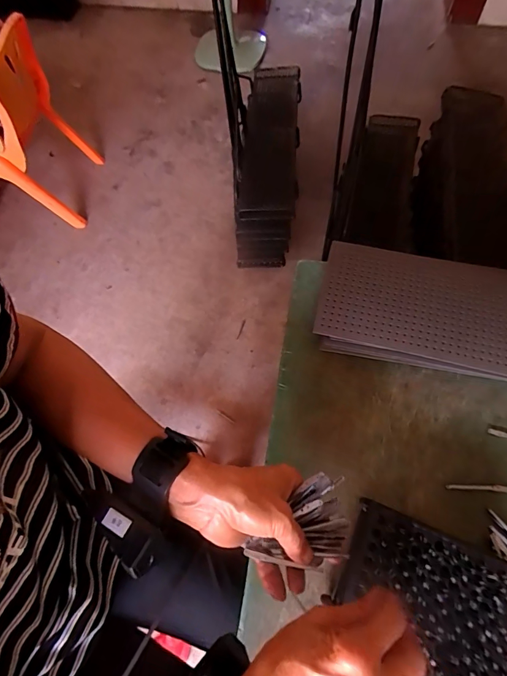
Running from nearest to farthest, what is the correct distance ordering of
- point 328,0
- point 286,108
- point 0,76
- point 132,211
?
point 0,76 < point 286,108 < point 132,211 < point 328,0

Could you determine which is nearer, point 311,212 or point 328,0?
point 311,212

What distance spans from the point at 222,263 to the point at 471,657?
43.66 inches

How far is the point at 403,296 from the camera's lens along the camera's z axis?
0.469 metres

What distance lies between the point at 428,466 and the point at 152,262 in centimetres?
102.4

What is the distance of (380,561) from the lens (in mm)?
323

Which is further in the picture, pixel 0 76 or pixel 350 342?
pixel 0 76

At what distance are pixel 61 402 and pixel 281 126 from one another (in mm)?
1117

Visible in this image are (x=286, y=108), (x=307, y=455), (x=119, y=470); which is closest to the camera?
(x=119, y=470)

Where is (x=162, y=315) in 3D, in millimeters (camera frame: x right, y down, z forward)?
(-276, -69, 1165)

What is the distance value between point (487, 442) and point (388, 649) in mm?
285

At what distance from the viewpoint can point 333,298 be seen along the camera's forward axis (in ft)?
1.607

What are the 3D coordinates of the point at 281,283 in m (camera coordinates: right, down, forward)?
(0.088, -0.170, 1.199)

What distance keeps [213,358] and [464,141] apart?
910 mm

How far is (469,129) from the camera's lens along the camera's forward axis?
3.436 feet

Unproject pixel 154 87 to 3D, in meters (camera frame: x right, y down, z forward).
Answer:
(-0.382, -0.965, 1.478)

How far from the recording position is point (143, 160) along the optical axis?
1.411m

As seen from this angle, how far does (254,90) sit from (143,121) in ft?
1.547

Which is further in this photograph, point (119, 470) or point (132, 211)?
point (132, 211)

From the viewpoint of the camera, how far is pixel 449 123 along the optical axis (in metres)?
1.043

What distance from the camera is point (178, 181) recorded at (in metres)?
1.359

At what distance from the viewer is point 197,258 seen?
125.4 centimetres

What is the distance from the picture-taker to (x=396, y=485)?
1.360ft
